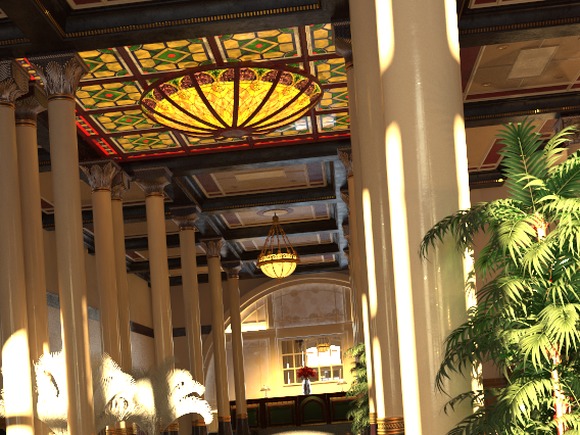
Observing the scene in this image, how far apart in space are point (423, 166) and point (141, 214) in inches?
727

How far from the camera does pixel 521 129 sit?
3.47m

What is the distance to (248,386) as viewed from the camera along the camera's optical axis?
107 ft

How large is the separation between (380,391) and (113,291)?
9649mm

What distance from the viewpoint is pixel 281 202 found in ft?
71.1

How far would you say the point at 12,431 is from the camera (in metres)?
11.2

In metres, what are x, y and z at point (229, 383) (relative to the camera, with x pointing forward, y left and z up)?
(32.82, 2.21, -6.18)

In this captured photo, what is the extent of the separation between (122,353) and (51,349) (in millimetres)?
5282

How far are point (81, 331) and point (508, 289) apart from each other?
29.9 feet

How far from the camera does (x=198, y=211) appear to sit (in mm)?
21234

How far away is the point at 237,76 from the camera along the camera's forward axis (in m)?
13.7

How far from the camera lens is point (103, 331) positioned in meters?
16.3

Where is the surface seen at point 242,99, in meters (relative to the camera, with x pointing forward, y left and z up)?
(14.07, 0.75, 1.74)

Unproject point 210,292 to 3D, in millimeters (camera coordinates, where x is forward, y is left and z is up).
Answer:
(24755, 2183, -2084)

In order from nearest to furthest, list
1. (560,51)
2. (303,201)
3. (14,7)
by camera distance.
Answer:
1. (14,7)
2. (560,51)
3. (303,201)

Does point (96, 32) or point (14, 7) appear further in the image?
point (96, 32)

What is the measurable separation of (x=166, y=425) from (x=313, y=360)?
1684cm

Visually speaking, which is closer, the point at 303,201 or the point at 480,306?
the point at 480,306

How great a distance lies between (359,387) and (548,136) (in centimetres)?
935

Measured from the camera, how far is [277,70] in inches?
546

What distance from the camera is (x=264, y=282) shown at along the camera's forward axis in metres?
33.6

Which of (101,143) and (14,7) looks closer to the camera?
(14,7)

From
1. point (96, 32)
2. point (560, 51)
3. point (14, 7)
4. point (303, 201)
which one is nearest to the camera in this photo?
point (14, 7)
